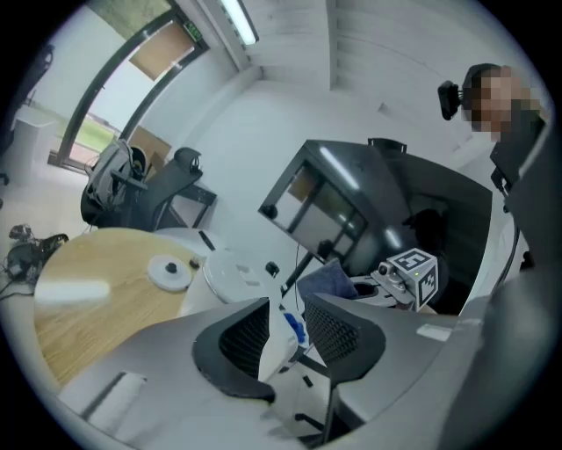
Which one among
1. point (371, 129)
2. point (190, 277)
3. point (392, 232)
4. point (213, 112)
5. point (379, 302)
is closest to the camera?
point (379, 302)

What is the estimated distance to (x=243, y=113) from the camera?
1.430m

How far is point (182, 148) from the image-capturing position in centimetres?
88.1

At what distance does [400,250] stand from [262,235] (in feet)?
3.318

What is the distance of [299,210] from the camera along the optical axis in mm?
771

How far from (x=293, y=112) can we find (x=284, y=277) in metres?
1.761

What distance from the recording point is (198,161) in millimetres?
972

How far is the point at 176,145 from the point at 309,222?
7.206 ft

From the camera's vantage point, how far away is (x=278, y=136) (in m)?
1.258

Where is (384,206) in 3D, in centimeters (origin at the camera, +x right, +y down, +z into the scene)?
(44.8, -8.4, 50.8)

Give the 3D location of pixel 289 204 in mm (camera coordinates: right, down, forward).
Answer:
(34, -137, 834)

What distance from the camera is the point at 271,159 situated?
49.03 inches

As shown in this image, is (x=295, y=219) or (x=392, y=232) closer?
(x=392, y=232)

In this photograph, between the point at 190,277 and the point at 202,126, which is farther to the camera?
the point at 202,126

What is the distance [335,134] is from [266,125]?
78.2cm

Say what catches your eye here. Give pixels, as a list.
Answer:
- kettle handle (277, 344)

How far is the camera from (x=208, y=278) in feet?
0.459

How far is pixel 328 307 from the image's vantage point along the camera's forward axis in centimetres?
7.4
